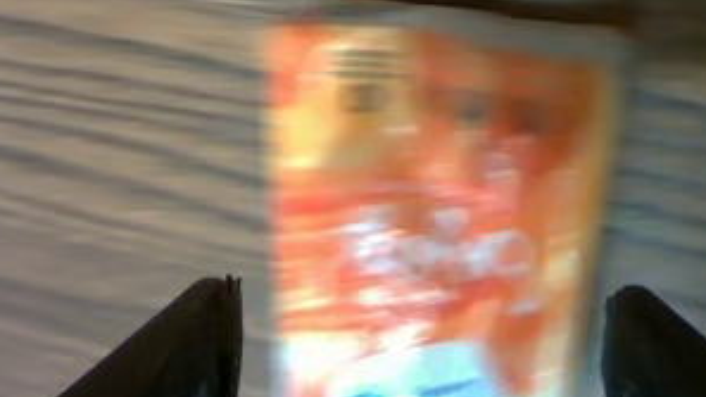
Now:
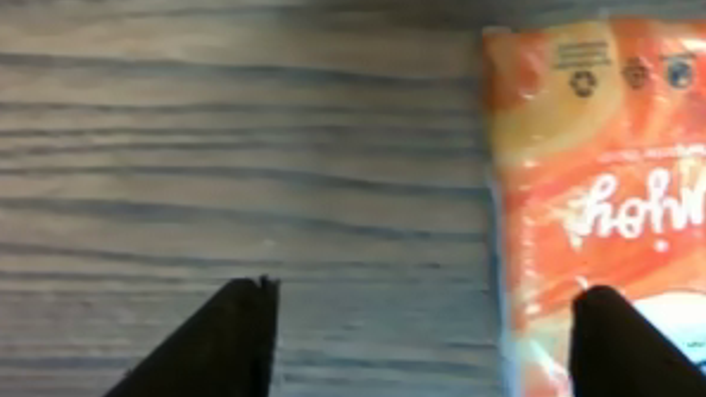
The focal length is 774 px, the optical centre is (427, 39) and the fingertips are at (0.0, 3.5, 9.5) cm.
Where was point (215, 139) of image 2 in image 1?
[94, 105]
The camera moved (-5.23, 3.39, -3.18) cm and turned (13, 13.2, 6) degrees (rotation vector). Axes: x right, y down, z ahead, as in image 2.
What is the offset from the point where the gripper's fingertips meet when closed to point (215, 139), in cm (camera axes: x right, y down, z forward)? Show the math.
In image 1: (94, 105)
Lens distortion: small
Corrected for the turn = (94, 105) rotated by (-13, -13.2, -6) degrees = (-152, 366)
Shift in x = -152 − 215 = -367 px
Pixels from centre = -152 − 427 = -579 px
Depth = (focal length × move right − pixels from centre × move ahead) / shift = (774 × (-5.23) − (-579) × (-3.18)) / (-367) = (-4048.02 − 1841.22) / (-367) = -5889.24 / (-367) = 16.0 cm
Right of the camera = (x − centre x) × depth / focal length = (215 − 427) × 16.0 / 774 = -4.4 cm
Down from the camera = (y − centre y) × depth / focal length = (139 − 39) × 16.0 / 774 = 2.1 cm
Offset = (right, down, depth) − fingertips = (-4.4, 2.1, 16.0) − (0.0, 3.5, 9.5) = (-4.4, -1.4, 6.5) cm
Is that point where the fingertips would close? no
